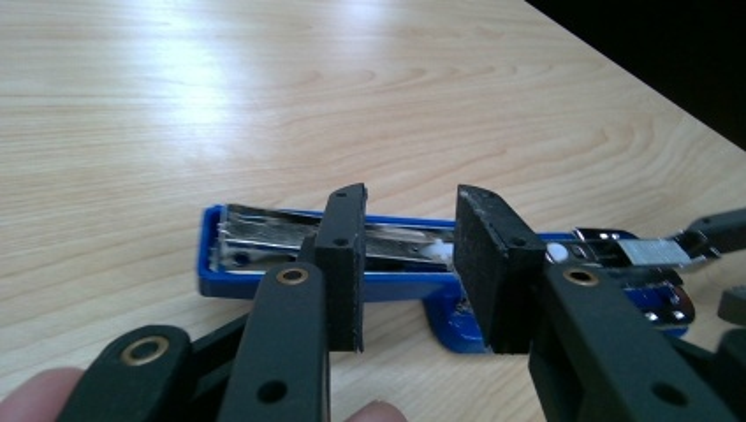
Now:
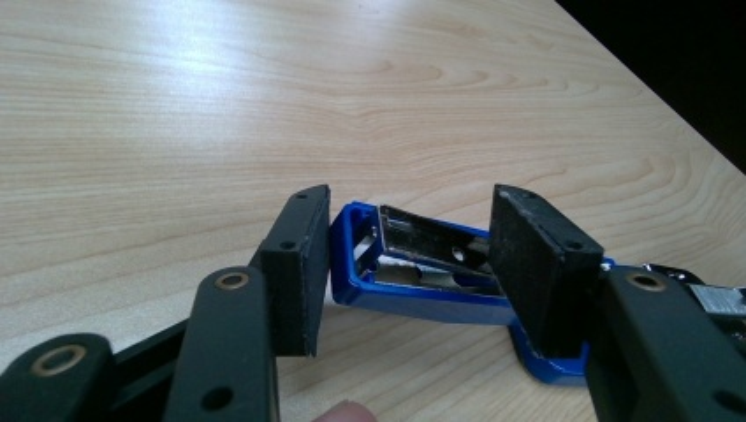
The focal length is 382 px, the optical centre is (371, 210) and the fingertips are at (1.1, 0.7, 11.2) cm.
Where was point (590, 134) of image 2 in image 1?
[537, 113]
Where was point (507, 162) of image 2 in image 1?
[438, 150]
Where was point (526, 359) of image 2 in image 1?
[440, 331]
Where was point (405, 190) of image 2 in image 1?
[323, 188]
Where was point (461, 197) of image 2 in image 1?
[384, 188]
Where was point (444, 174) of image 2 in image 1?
[366, 169]
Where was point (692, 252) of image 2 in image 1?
[645, 214]
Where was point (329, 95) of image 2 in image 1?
[252, 111]
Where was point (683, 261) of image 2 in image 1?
[633, 224]
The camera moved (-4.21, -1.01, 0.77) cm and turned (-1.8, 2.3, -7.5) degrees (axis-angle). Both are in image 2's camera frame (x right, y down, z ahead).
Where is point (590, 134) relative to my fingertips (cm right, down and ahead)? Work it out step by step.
In image 1: (537, 113)
Lens distortion: small
Without the rotation = (537, 113) rotated by (1.8, -2.3, 7.5) degrees = (532, 123)
Parallax in x = 532 - 590 = -58 px
Pixels from centre = 532 - 371 = 161 px
Depth = (focal length * move right - pixels from centre * move ahead) / parallax = (382 * (-4.21) - 161 * 0.77) / (-58) = (-1608.22 - 123.97) / (-58) = -1732.19 / (-58) = 29.9 cm
Right of the camera: about 17.4 cm
Down from the camera: about -6.0 cm
Offset = (right, down, depth) - fingertips = (17.4, -6.0, 29.9) - (1.1, 0.7, 11.2) = (16.3, -6.7, 18.7) cm
Between the fingers? no
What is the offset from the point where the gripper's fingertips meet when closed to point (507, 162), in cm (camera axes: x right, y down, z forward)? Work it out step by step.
In image 1: (438, 150)
Lens distortion: small
Without the rotation = (438, 150) rotated by (1.8, -2.3, 7.5) degrees = (431, 146)
Parallax in x = 431 - 507 = -76 px
Pixels from centre = 431 - 371 = 60 px
Depth = (focal length * move right - pixels from centre * move ahead) / parallax = (382 * (-4.21) - 60 * 0.77) / (-76) = (-1608.22 - 46.2) / (-76) = -1654.42 / (-76) = 21.8 cm
Right of the camera = (x - centre x) * depth / focal length = (507 - 371) * 21.8 / 382 = 7.8 cm
Down from the camera = (y - centre y) * depth / focal length = (162 - 210) * 21.8 / 382 = -2.7 cm
Offset = (right, down, depth) - fingertips = (7.8, -2.7, 21.8) - (1.1, 0.7, 11.2) = (6.7, -3.4, 10.6) cm
Between the fingers? no
